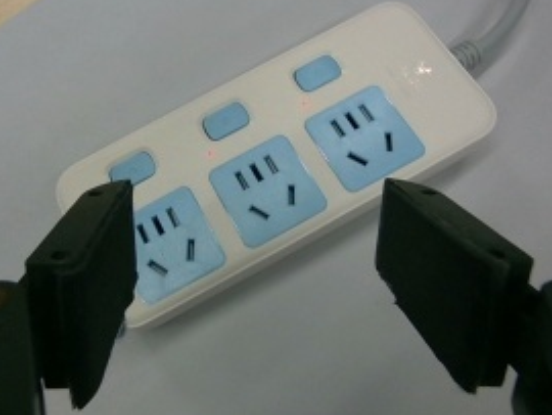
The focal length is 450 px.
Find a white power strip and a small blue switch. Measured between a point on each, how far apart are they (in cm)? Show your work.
White power strip: at (260, 164), depth ≈ 17.0 cm
Small blue switch: at (317, 72), depth ≈ 17.9 cm
Difference in the image plane ≈ 4.5 cm
Depth difference = 17.9 - 17.0 = 0.9 cm
Straight-line distance = √(difference in the image plane² + depth difference²) = √(4.5² + 0.9²) = 4.6 cm
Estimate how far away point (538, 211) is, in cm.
18.3
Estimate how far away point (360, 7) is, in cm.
22.2
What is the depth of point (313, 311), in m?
0.180
